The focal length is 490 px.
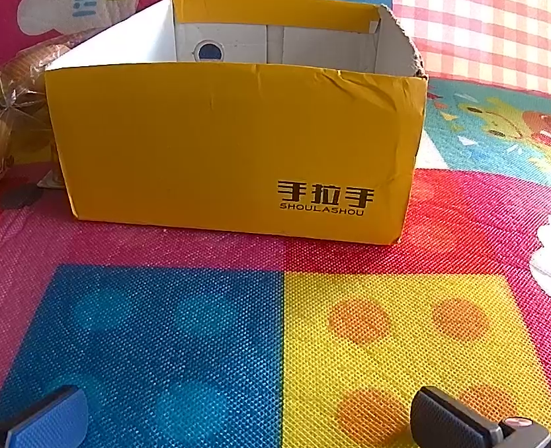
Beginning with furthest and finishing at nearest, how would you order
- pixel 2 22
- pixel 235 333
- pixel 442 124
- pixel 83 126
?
pixel 2 22, pixel 442 124, pixel 83 126, pixel 235 333

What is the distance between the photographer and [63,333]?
0.569ft

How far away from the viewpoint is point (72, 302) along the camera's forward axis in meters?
0.187

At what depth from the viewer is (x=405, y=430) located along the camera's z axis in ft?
0.474

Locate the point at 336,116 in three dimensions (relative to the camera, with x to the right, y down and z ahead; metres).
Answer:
(0.024, -0.042, 0.187)

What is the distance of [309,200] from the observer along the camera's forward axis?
0.210m

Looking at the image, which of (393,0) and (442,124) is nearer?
(442,124)

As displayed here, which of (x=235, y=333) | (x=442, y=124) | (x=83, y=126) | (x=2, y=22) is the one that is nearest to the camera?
(x=235, y=333)

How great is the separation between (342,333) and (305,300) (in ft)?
0.071

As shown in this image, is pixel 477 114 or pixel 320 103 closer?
pixel 320 103

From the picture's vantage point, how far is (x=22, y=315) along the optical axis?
0.592ft

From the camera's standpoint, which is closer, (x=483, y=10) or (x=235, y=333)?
(x=235, y=333)

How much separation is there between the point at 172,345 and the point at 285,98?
0.101 m

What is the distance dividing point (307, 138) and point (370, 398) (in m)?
0.100

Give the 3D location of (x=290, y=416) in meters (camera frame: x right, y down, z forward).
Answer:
(0.005, 0.061, 0.149)

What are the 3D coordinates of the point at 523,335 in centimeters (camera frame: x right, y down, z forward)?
(10.1, 4.3, 17.8)

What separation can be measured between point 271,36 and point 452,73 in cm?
20.7

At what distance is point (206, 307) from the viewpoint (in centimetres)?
18.8

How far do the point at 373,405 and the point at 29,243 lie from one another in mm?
172

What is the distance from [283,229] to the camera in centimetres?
22.0

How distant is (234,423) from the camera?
14.6 cm

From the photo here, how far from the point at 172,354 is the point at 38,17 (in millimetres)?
409

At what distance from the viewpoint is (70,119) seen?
0.647 ft
